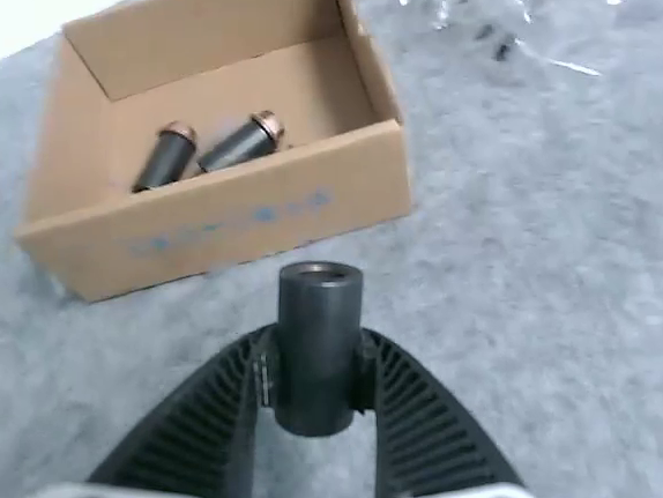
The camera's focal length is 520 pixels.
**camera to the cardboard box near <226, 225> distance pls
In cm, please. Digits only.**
20.9

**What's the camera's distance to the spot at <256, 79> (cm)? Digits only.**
29.9

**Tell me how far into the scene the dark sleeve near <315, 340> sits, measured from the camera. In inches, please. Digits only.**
4.2

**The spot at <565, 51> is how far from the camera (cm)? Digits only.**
25.9

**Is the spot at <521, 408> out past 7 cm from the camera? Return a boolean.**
true

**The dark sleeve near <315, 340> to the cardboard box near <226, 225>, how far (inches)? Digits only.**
4.4

